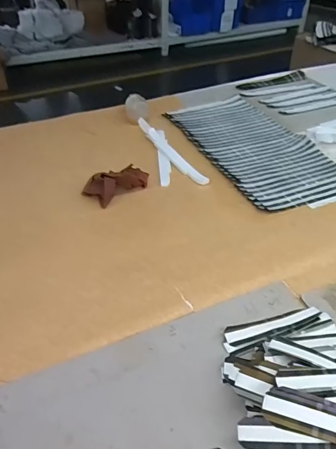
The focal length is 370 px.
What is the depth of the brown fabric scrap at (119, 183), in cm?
78.1
